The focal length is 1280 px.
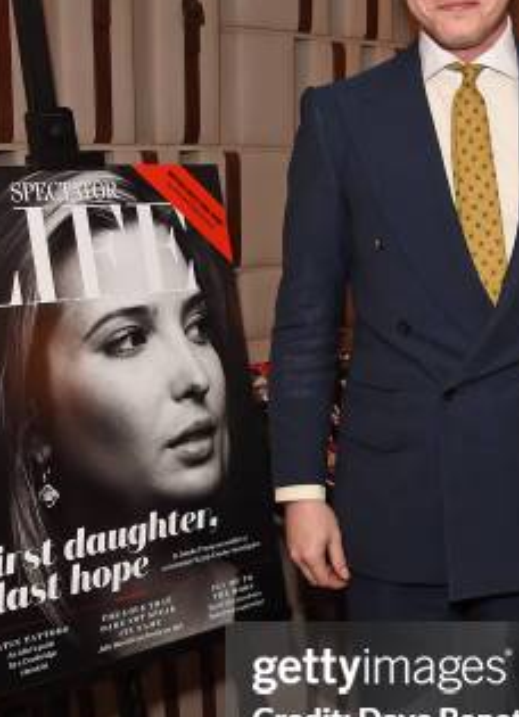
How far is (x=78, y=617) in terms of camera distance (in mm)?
1884

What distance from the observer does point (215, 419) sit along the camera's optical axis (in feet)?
6.73

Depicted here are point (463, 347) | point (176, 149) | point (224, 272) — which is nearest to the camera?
point (463, 347)

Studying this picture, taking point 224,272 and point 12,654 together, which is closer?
point 12,654

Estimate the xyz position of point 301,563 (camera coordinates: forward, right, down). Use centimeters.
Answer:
(193, 6, 31)

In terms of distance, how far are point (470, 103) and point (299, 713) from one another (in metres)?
1.75

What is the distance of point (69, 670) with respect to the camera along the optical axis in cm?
186

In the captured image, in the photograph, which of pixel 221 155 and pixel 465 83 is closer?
pixel 465 83

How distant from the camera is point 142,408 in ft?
6.50

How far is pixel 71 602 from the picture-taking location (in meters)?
1.88

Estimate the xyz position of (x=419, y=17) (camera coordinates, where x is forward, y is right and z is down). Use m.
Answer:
(1.84, 0.23, -0.48)

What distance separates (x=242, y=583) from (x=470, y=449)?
1.57 ft

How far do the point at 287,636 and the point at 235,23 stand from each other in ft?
4.44

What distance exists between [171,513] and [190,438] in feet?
0.40

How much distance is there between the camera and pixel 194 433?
203 centimetres

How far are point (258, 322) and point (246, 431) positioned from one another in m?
0.76

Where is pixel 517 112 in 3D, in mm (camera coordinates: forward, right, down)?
(1857, 372, -352)

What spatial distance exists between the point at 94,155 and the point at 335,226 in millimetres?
417

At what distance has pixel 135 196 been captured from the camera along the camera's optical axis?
6.69ft

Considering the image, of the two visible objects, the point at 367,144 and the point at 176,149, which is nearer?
the point at 367,144

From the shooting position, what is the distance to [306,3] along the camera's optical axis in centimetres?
285

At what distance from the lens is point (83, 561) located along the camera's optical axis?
1.90 meters

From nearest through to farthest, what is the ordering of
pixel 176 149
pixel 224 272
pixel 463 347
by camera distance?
1. pixel 463 347
2. pixel 224 272
3. pixel 176 149
